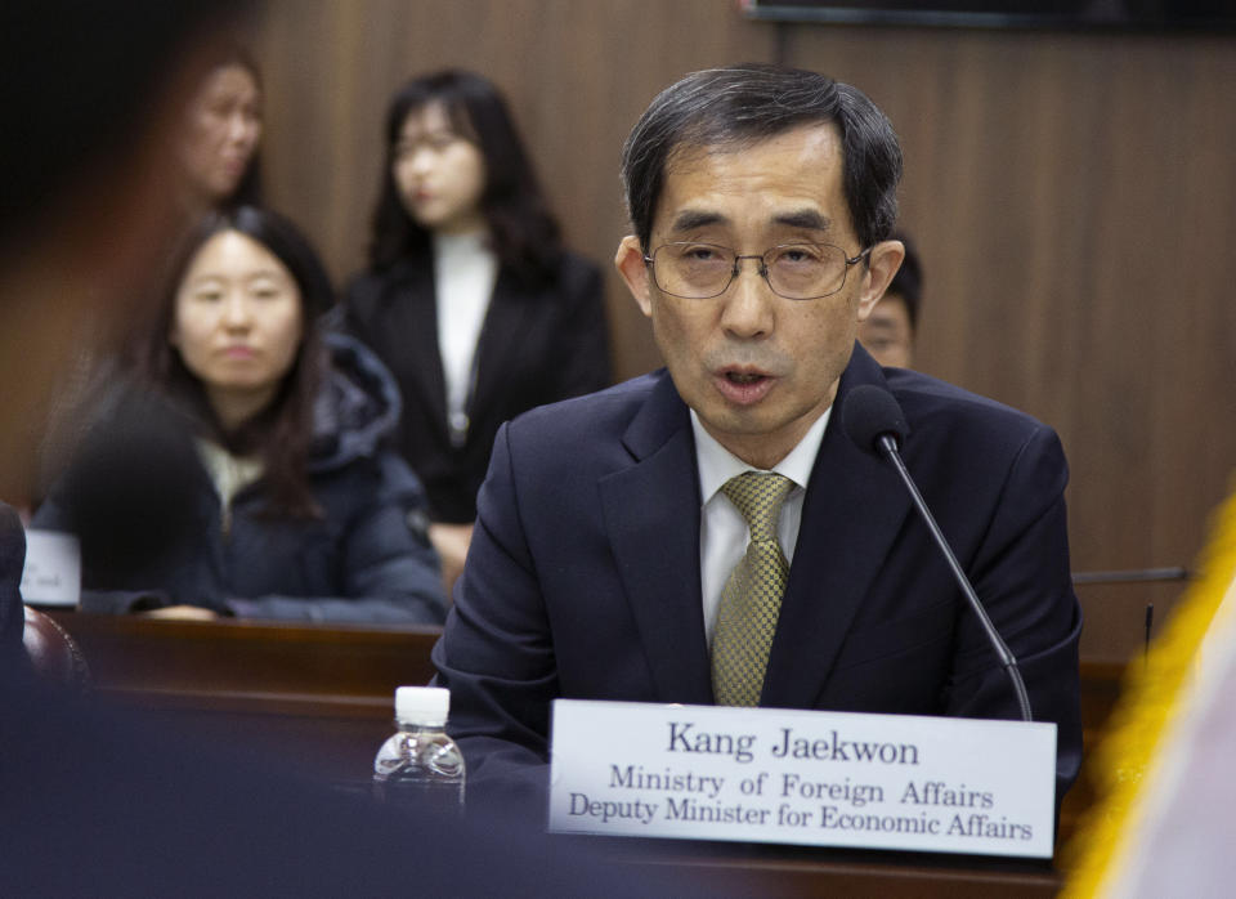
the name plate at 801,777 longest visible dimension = 0.3 m.
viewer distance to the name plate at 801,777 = 1.2 m.
